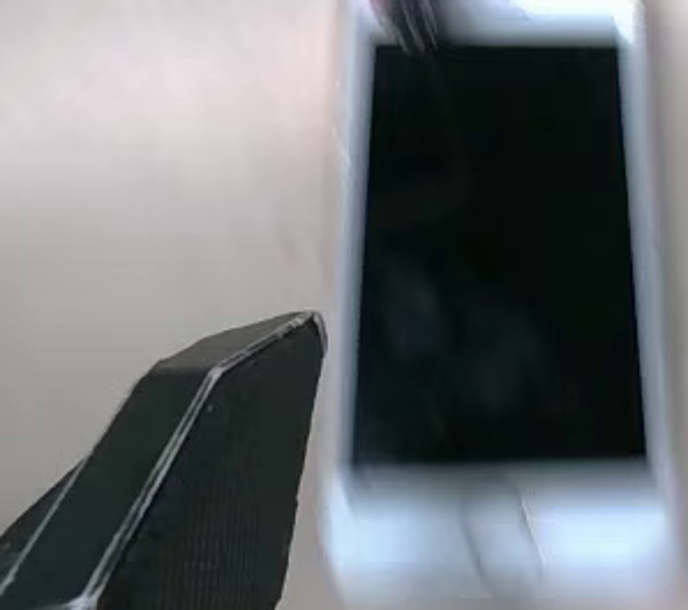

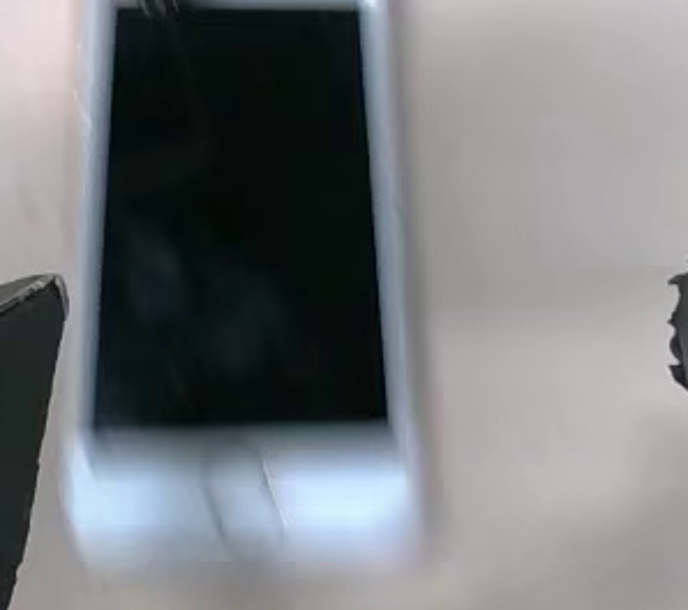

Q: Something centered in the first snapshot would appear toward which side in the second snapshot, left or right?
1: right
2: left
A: 2: left
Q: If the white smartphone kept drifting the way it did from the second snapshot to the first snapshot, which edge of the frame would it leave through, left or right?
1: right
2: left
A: 1: right
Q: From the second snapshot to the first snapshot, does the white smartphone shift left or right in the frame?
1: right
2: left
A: 1: right
